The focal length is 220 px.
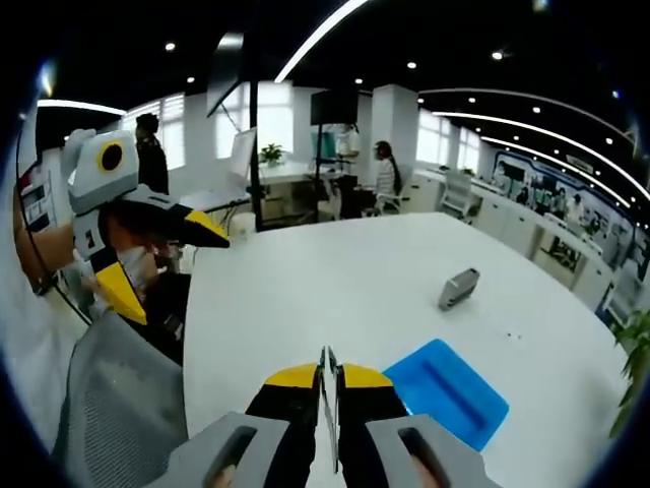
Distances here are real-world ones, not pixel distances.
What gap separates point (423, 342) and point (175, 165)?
4.420m

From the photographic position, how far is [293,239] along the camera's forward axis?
0.663 metres

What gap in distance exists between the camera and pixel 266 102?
3.108 m

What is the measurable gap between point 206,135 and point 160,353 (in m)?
4.152

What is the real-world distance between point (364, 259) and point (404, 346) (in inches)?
11.30

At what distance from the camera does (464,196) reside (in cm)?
224.4

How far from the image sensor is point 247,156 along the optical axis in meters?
0.617

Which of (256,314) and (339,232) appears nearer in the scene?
(256,314)

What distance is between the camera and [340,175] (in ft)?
6.942

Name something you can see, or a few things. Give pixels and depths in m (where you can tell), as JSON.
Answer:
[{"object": "container", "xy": [452, 400], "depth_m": 0.225}, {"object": "tweezers", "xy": [327, 407]}]

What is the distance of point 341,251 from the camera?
0.602m

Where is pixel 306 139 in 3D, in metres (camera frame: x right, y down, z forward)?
(-0.415, -2.407, 3.780)

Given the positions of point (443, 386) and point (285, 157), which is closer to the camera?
point (443, 386)

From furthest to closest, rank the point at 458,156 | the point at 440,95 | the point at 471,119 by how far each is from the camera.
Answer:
the point at 458,156
the point at 471,119
the point at 440,95

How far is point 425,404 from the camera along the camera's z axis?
0.229 metres

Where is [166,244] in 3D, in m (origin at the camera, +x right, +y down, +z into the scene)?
(-0.161, -0.016, 0.171)

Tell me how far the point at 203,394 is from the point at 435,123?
20.255 feet

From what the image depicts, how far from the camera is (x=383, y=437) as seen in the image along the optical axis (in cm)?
4.4
